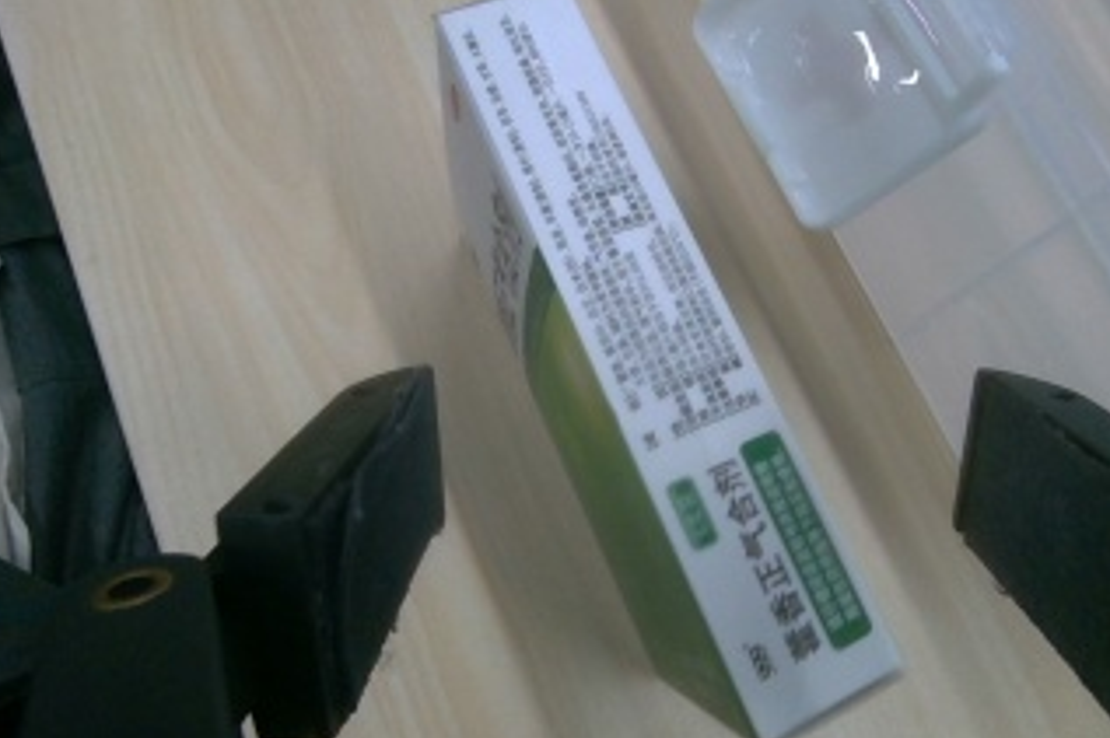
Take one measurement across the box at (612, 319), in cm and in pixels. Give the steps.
Actual span: about 13.6 cm
Endpoints: (463, 9), (805, 722)
Apparent span = sqrt((805 - 463)^2 + (722 - 9)^2) = 791 px
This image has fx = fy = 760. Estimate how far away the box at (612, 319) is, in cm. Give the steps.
Depth = focal length * actual span / apparent span = 760 * 13.6 / 791 = 13.1 cm
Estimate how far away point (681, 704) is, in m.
0.204
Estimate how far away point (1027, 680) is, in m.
0.221
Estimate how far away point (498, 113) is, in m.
0.136
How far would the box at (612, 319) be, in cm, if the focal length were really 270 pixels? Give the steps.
Depth = focal length * actual span / apparent span = 270 * 13.6 / 791 = 4.6 cm
